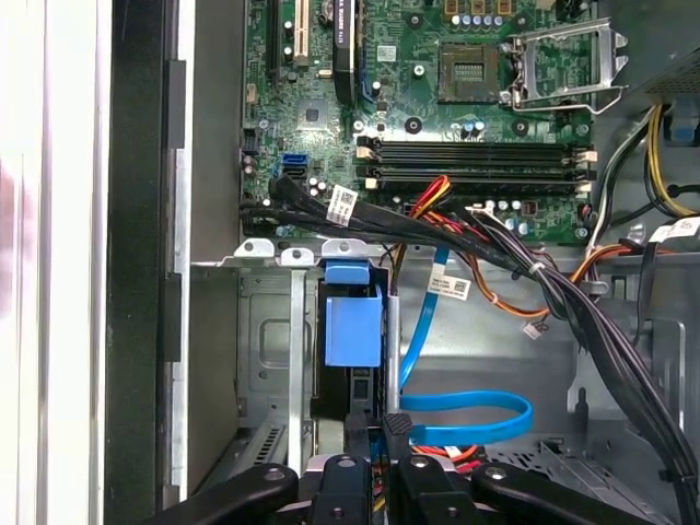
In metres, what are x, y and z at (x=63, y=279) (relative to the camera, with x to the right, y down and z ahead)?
(-0.215, 0.009, 0.326)

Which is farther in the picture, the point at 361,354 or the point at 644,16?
the point at 644,16

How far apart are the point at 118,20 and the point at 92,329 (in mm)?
250

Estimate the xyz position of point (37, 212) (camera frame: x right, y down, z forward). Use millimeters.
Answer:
(-236, -42, 327)

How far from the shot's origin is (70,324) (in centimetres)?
32.6

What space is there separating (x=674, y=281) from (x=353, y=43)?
0.210 meters

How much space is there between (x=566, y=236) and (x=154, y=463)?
28.1 cm

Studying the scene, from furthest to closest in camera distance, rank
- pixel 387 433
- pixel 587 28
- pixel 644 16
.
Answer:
pixel 587 28, pixel 644 16, pixel 387 433

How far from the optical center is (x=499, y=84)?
0.990 ft

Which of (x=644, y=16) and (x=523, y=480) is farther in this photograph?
(x=644, y=16)

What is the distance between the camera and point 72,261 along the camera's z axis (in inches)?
12.84

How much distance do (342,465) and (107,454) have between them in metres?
0.089

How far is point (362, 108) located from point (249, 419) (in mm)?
237

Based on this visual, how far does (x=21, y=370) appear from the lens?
0.327m

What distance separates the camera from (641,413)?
0.624 ft

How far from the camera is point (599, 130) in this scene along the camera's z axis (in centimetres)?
31.0

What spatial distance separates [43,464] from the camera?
12.87 inches

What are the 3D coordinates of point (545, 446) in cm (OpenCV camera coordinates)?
(14.1, 12.8, 30.7)

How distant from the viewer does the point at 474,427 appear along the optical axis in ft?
0.549

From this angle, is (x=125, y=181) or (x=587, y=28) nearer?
(x=125, y=181)

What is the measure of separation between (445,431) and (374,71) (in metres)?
0.246

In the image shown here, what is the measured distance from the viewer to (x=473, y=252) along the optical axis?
0.245 meters

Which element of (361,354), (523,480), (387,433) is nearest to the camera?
(523,480)
